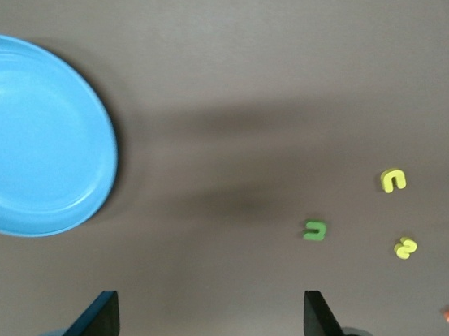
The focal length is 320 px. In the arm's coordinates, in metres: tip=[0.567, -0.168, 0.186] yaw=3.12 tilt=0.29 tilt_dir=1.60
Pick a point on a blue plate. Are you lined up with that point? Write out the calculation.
Blue plate: pixel (27, 135)
Going straight down, the gripper lands at: (219, 172)
Gap right in the image ≈ -0.193 m
Gap up in the image ≈ 0.048 m
Image right, in the arm's axes = (cos(yaw), sin(yaw)) = (cos(3.12), sin(3.12)) = (-1.000, 0.022)
Image up, in the arm's axes = (-sin(yaw), cos(yaw)) = (-0.022, -1.000)
Move = gap right · image right + gap up · image up = -0.193 · (-1.000, 0.022) + 0.048 · (-0.022, -1.000) = (0.192, -0.052) m
New position = tip + move = (0.567, -0.168) + (0.192, -0.052) = (0.759, -0.220) m
Length of the move = √(0.192² + (-0.052)²) = 0.199 m
Lined up (within 0.02 m)? 0.199 ≥ 0.02, so no
